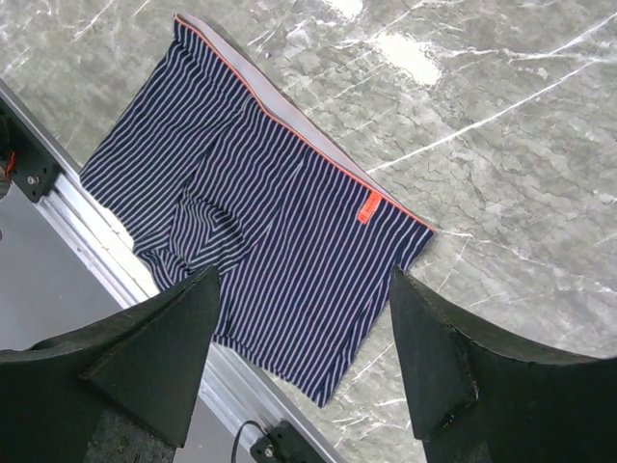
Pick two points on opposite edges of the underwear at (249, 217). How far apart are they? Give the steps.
True size ~ 34.9 cm
Edges: (129, 105), (370, 329)
Size in the image = sqrt((370 - 129)**2 + (329 - 105)**2) = 329 px
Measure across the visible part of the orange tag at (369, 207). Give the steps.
True size ~ 3.0 cm
Edges: (360, 222), (378, 193)
Size in the image = sqrt((378 - 360)**2 + (222 - 193)**2) = 34 px
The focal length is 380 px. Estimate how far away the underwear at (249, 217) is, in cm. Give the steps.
Depth = focal length * true size / size in the image = 380 * 34.9 / 329 = 40.3 cm
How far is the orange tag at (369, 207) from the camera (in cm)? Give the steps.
Depth = focal length * true size / size in the image = 380 * 3.0 / 34 = 33.5 cm
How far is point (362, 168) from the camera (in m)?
0.343
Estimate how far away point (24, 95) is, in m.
0.473
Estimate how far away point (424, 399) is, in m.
0.099
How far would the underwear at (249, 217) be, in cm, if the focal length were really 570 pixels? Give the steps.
Depth = focal length * true size / size in the image = 570 * 34.9 / 329 = 60.5 cm
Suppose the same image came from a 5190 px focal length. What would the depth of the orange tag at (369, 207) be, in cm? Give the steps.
Depth = focal length * true size / size in the image = 5190 * 3.0 / 34 = 457.9 cm
